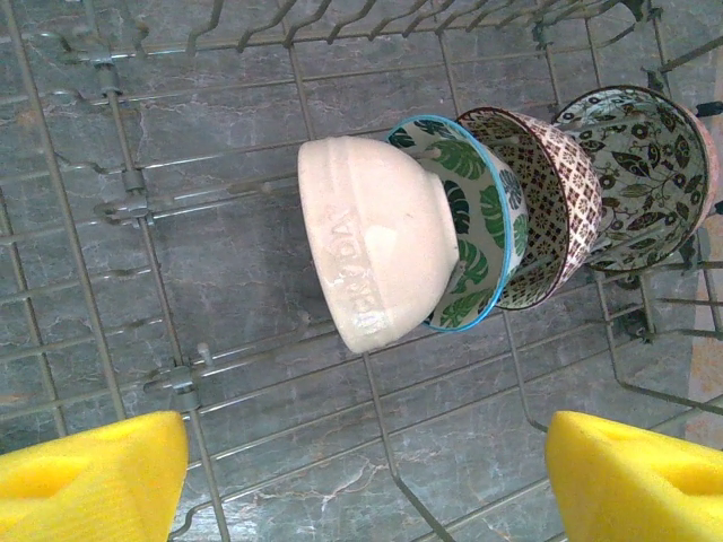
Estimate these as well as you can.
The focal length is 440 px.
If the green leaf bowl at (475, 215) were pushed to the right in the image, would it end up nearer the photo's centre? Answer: No.
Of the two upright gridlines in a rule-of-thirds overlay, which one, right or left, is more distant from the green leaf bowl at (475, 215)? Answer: Left.
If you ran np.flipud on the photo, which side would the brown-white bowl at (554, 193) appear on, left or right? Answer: Right.
